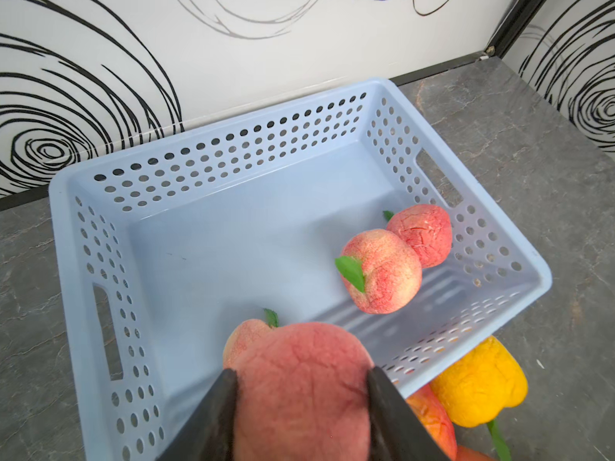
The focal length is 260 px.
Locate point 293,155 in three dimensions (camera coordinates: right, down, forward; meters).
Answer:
(-0.018, -0.088, 0.323)

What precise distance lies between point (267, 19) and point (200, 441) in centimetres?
37.1

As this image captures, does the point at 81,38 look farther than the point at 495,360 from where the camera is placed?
Yes

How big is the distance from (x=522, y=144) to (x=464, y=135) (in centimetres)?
9.4

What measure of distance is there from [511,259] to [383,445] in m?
0.232

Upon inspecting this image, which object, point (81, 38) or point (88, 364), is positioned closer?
point (88, 364)

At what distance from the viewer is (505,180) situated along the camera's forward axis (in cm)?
37.3

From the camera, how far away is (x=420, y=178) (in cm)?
29.6

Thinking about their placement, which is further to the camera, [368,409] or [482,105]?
[482,105]

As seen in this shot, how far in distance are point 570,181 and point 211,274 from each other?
50.8 cm

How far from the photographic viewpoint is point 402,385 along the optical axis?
172 millimetres

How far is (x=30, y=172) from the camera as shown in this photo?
11.49 inches

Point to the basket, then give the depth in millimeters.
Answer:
(64,247), 179 millimeters

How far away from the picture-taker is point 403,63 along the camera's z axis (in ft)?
1.513

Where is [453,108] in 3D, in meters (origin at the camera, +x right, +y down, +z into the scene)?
(0.234, -0.185, 0.425)

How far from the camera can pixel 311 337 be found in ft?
0.330

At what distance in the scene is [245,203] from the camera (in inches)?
11.82

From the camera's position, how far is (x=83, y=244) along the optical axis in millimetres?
193
